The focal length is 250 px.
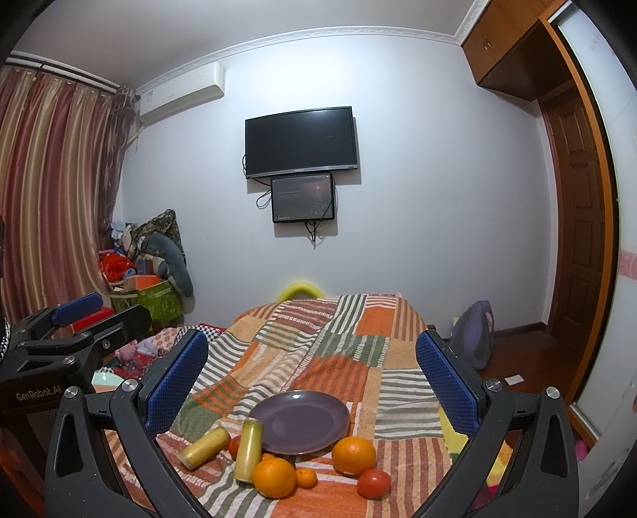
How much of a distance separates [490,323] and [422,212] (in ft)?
2.792

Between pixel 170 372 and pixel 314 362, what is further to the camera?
pixel 314 362

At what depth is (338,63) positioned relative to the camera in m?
1.330

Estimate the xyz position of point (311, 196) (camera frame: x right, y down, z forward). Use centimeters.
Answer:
(0.0, -40.8, 145.4)

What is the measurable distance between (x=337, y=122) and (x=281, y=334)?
1293 mm

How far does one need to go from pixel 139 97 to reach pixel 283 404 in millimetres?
2741

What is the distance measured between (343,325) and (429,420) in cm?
44.8

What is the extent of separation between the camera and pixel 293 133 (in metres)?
1.408

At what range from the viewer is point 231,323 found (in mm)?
1764

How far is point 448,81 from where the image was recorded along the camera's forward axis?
4.026 feet

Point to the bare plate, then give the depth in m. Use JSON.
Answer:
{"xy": [278, 434], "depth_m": 0.358}

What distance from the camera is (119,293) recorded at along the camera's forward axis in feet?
4.374

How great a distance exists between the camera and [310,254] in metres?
1.594

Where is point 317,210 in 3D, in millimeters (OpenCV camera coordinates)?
(34, -323, 1465)

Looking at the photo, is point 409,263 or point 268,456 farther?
point 409,263

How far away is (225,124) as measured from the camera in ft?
4.985

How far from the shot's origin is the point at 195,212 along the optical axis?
1.656m

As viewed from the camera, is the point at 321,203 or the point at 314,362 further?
the point at 321,203
